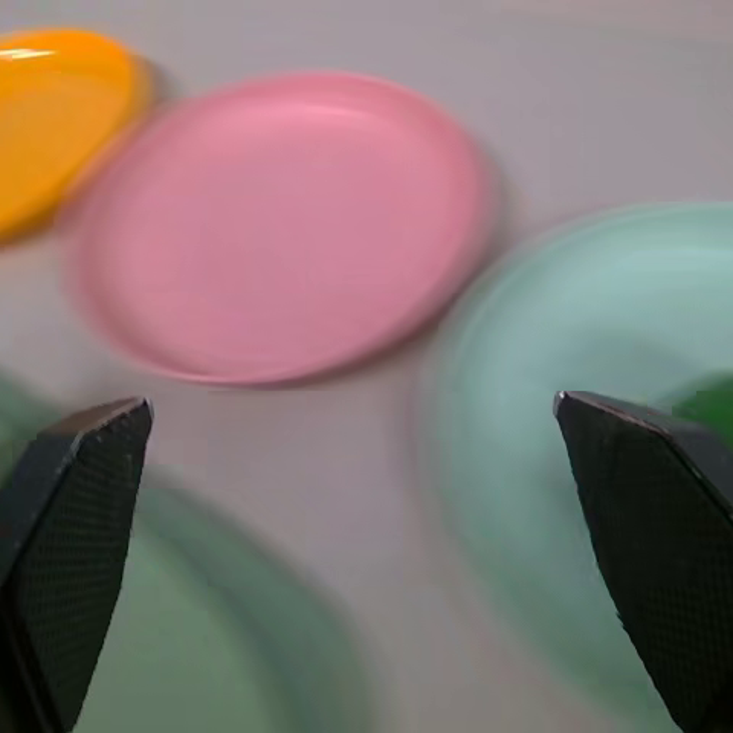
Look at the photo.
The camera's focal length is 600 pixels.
[request] width of the pink plate @ x=286, y=222?
[reply] 0.199m.
